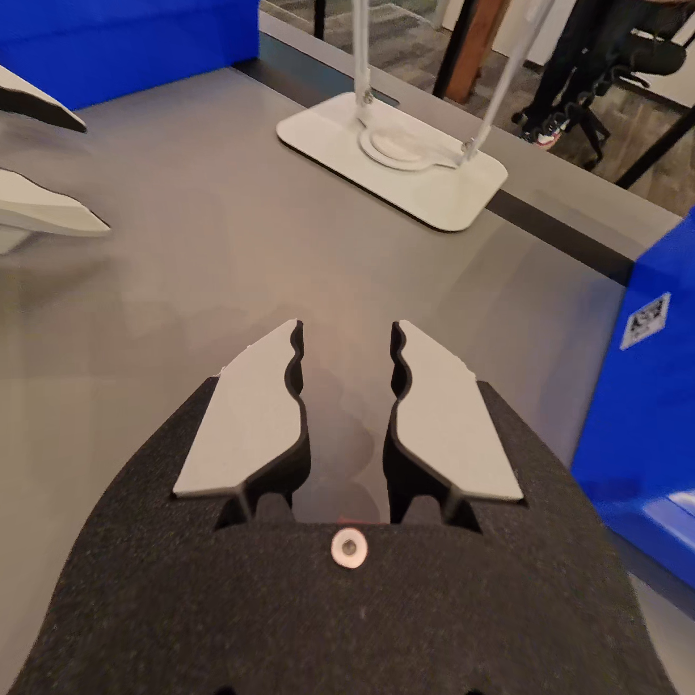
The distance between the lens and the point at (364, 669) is 1.5in.
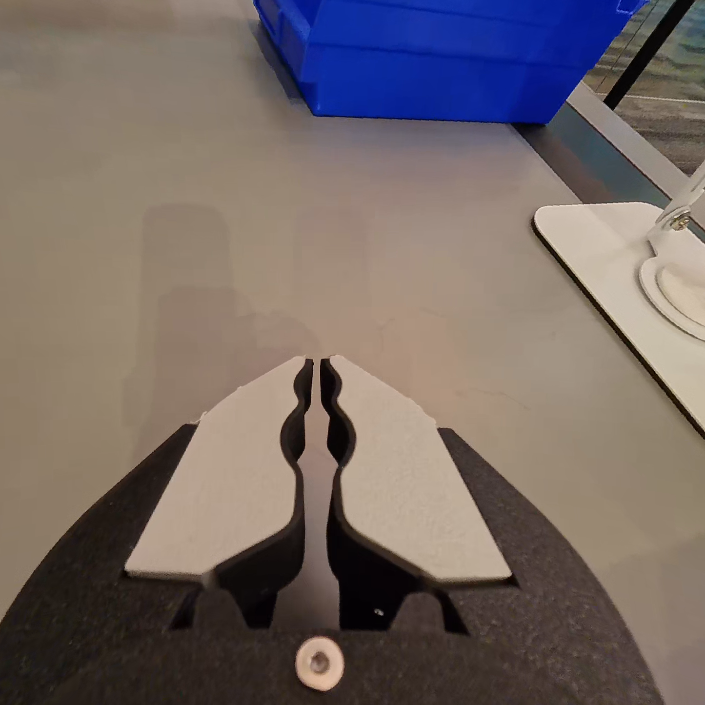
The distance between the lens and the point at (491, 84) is 15.5in.
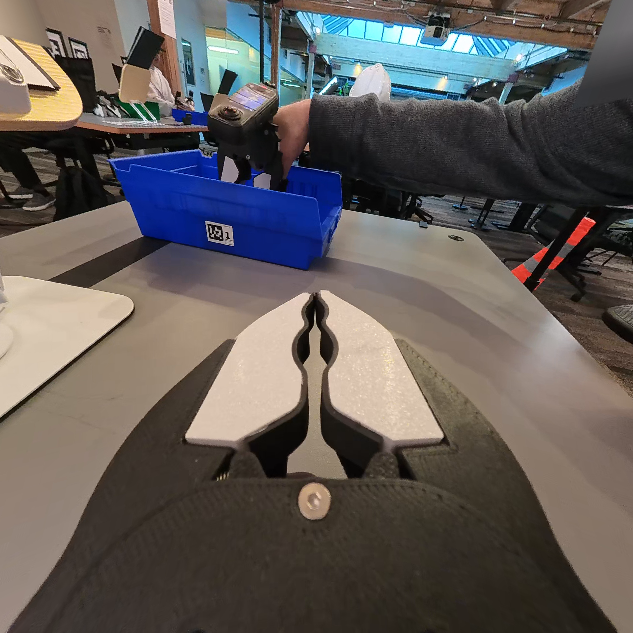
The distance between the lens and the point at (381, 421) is 2.6in.
